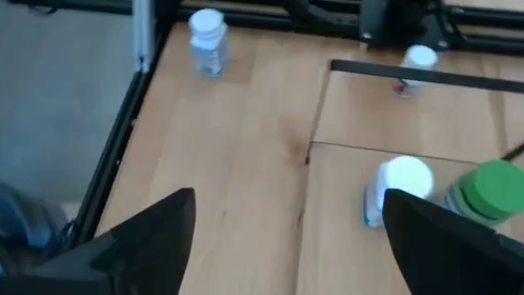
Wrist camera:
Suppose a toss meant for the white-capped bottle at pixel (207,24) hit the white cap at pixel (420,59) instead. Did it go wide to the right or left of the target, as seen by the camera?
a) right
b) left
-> a) right
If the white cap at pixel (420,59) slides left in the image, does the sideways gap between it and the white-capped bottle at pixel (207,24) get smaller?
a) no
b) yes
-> b) yes
